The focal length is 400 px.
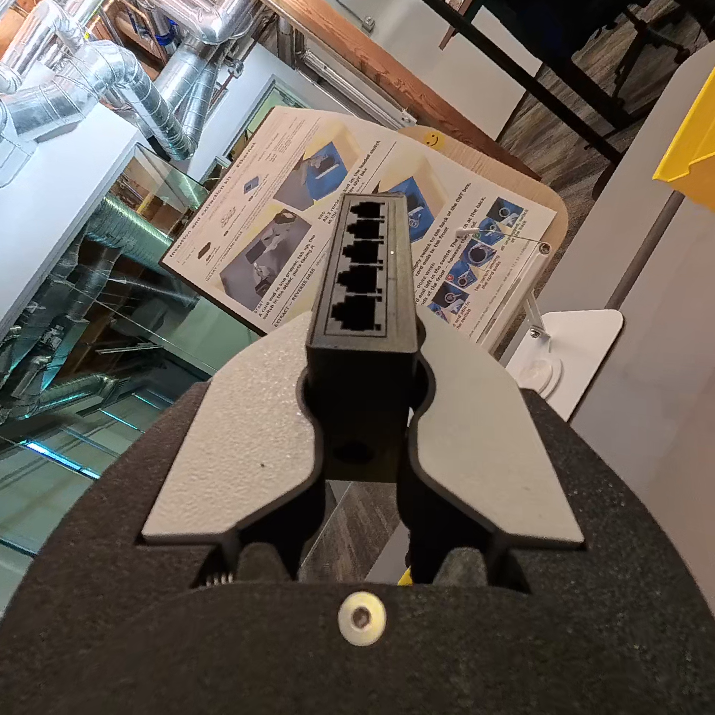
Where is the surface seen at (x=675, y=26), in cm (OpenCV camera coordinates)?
(194.8, -203.1, 227.5)

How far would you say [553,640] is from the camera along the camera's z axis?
4.9 centimetres

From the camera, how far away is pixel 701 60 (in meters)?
0.597

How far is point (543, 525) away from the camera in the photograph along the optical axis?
65 mm

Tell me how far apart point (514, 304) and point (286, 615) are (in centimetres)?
39.4

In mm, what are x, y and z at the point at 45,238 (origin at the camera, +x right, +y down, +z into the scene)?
(-1854, -725, 2386)

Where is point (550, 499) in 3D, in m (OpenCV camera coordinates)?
(0.034, 0.024, 0.069)

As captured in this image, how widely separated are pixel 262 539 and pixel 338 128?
52.5 cm

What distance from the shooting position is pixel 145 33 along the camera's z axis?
303.9 cm

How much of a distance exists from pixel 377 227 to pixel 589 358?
0.431 m

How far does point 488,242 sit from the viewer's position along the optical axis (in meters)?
0.427

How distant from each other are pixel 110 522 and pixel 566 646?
6.7 centimetres

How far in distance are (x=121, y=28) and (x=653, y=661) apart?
457.8 cm

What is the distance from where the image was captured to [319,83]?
4.354 meters

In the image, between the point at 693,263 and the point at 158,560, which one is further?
the point at 693,263

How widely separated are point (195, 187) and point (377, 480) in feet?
11.434

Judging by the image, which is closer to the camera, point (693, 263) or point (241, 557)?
point (241, 557)

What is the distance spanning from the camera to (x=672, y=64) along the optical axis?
6.930 feet

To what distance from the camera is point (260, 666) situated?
4.7cm

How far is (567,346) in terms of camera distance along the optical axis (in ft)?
1.658
